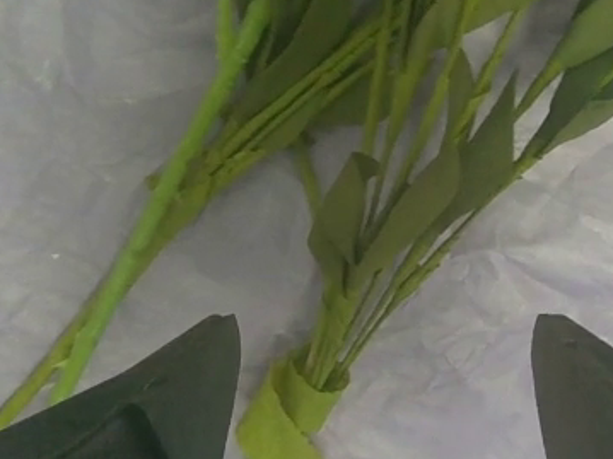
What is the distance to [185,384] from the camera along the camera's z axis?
0.113 meters

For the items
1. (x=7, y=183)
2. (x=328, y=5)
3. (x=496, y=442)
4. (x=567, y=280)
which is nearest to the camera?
(x=328, y=5)

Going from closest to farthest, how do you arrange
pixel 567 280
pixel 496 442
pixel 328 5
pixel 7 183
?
pixel 328 5
pixel 7 183
pixel 567 280
pixel 496 442

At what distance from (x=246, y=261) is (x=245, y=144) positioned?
3.2 centimetres

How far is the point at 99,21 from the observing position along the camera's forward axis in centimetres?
16.9

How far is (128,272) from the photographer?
7.46 inches

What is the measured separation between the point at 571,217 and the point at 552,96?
0.037m

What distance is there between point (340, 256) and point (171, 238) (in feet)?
0.140

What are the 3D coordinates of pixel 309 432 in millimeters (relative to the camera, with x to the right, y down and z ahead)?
(1, 55, 200)

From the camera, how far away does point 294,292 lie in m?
0.199

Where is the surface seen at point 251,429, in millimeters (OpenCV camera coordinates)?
(-14, 53, 197)

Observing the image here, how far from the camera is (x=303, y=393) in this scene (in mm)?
191

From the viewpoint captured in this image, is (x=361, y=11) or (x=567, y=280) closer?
(x=361, y=11)

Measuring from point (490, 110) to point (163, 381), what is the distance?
0.106 m

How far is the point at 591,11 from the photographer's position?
0.154m

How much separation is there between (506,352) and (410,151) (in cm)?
7.3

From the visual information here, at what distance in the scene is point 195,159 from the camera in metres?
0.177

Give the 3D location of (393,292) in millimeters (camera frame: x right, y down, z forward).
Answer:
(23, 16, 191)

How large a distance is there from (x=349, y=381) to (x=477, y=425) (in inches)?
2.01

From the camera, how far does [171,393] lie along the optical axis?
105mm

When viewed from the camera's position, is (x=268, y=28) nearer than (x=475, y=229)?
Yes

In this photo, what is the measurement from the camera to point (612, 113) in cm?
17.0

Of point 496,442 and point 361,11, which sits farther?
point 496,442
